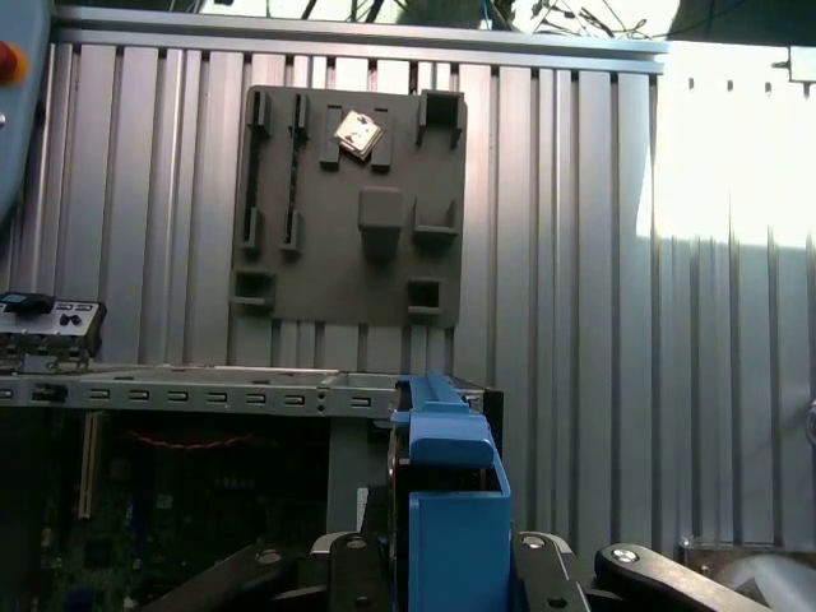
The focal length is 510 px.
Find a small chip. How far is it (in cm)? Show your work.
Position in the image: (358, 133)
Opposite edges: (341, 122), (374, 144)
Apparent size = sqrt((374 - 341)^2 + (144 - 122)^2) = 40 px
Actual size: about 3.6 cm
Depth = focal length * actual size / apparent size = 510 * 3.6 / 40 = 45.9 cm
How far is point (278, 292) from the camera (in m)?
0.458
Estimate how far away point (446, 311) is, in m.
0.468
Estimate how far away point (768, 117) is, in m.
0.504
